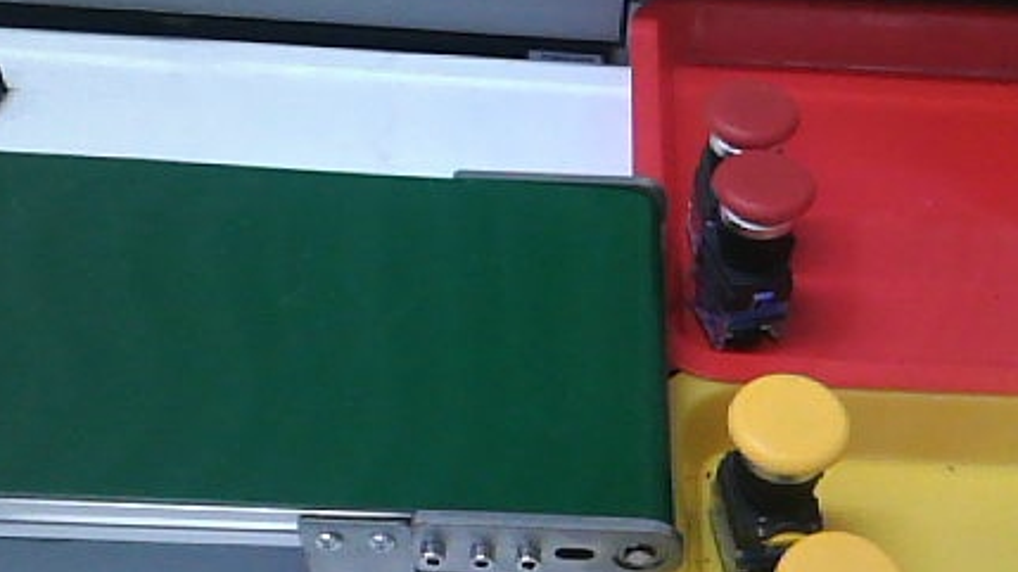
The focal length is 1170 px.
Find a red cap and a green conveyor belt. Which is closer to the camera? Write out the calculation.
Red cap: at (753, 115), depth: about 44.8 cm
Green conveyor belt: at (55, 328), depth: about 37.8 cm
Depths: 37.8 < 44.8
Answer: green conveyor belt
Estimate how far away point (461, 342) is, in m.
0.383
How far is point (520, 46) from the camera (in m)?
0.601
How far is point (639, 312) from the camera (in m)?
0.395
